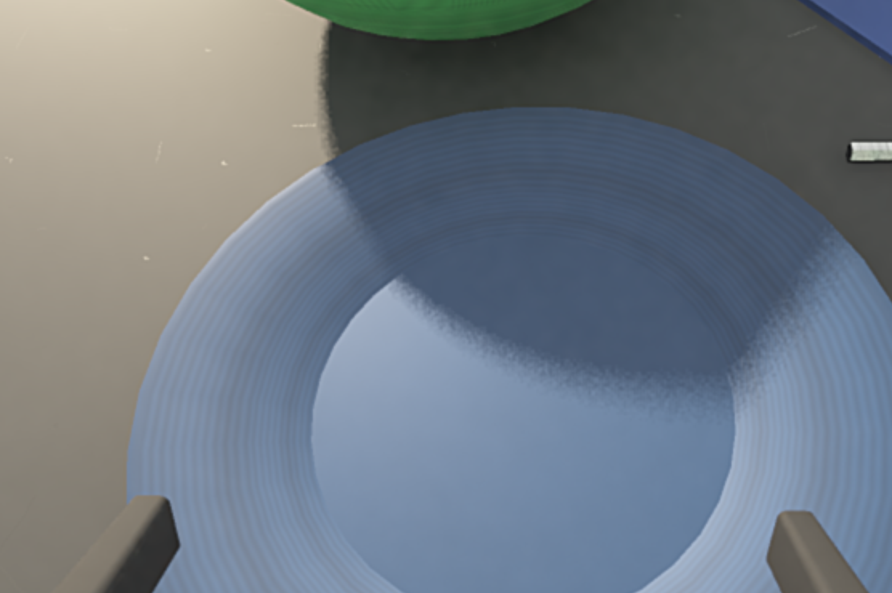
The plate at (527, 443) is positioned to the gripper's right.
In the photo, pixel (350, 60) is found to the left of the gripper.
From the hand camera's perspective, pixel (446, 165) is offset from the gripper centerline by 3.4 centimetres up.
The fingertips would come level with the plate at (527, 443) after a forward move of 5.8 centimetres.
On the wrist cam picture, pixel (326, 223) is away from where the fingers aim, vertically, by 2.1 centimetres up.
